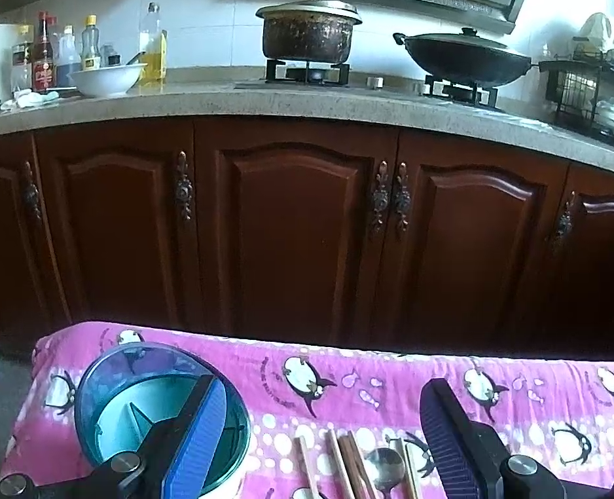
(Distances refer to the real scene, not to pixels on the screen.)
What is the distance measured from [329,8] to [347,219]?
47.4 centimetres

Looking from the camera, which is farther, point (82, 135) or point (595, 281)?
point (595, 281)

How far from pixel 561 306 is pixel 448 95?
0.621 metres

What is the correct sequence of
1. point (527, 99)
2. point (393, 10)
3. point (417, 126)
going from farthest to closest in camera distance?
point (527, 99)
point (393, 10)
point (417, 126)

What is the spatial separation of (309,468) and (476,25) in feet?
4.275

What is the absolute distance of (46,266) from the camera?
872 mm

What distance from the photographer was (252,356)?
404 millimetres

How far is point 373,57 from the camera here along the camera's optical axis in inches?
45.57

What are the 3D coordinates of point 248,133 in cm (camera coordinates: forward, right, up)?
(74.2, -11.1, 22.2)

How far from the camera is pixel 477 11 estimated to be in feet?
3.377

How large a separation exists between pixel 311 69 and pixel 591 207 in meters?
0.744

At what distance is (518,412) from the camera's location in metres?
0.368

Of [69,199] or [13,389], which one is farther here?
[13,389]

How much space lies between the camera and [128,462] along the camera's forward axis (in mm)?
78

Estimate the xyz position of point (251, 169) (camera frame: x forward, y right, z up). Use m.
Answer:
(0.775, -0.109, 0.157)

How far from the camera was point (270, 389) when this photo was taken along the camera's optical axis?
15.29 inches

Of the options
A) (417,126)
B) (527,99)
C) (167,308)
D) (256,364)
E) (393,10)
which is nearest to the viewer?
(256,364)

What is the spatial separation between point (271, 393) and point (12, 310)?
1.004 m

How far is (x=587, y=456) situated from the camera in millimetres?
321

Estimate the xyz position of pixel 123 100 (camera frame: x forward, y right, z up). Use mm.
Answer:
(696, -358, 298)

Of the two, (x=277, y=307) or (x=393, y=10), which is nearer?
(x=277, y=307)

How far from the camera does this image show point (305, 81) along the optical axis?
932 mm

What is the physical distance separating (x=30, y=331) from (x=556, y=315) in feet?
4.857
